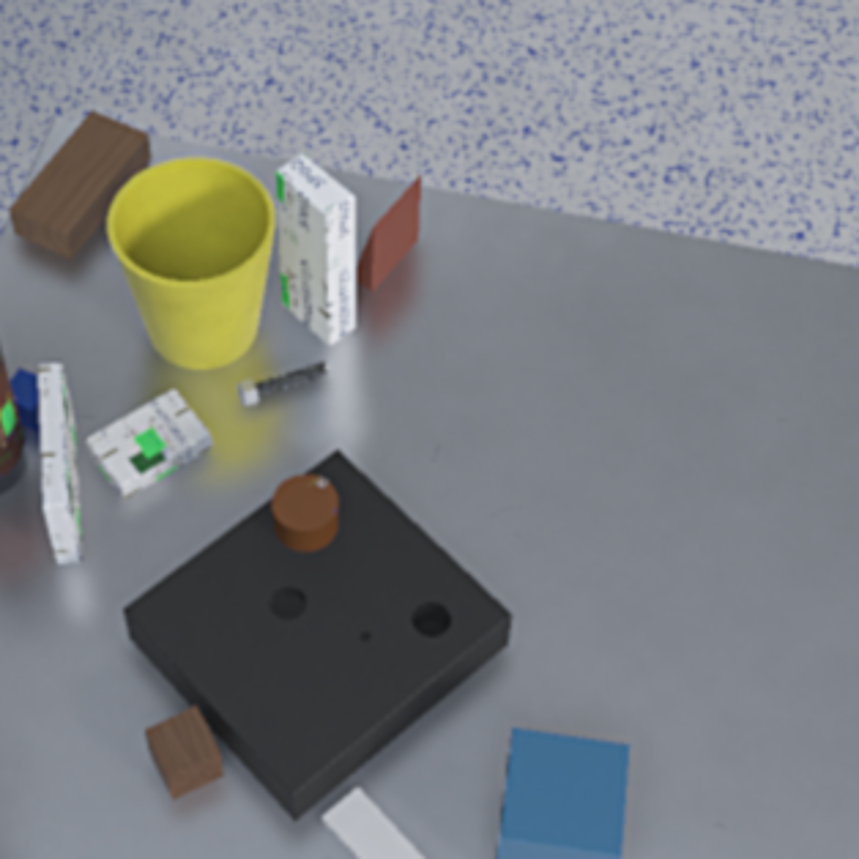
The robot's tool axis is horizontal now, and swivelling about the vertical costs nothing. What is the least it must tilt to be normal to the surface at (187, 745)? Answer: 90 deg.
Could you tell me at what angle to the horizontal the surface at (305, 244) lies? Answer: 90 deg.
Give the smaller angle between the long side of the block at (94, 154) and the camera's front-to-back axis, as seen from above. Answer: 24 deg.
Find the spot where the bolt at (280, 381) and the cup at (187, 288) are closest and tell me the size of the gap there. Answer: 1.8 cm.
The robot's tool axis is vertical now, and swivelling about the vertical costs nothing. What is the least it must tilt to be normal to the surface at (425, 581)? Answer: 0 deg.
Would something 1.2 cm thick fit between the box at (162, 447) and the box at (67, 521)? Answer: No.
